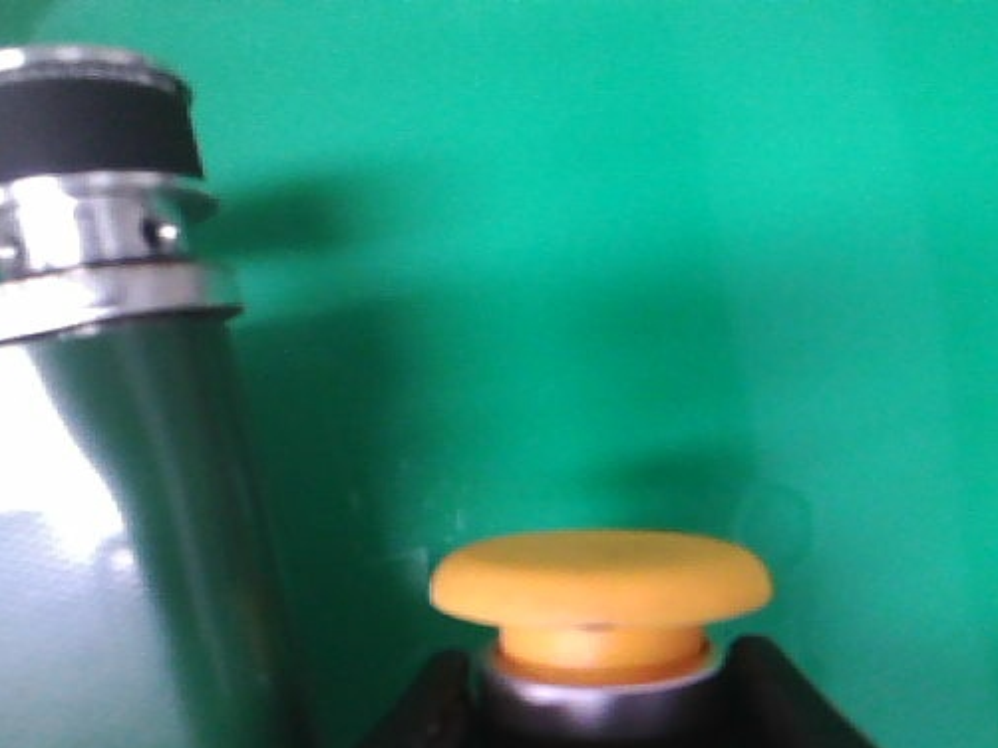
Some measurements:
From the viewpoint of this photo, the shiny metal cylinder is 100 mm away.
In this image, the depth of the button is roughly 101 mm.
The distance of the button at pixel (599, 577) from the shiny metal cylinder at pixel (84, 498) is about 53 mm.
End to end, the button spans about 37 mm.
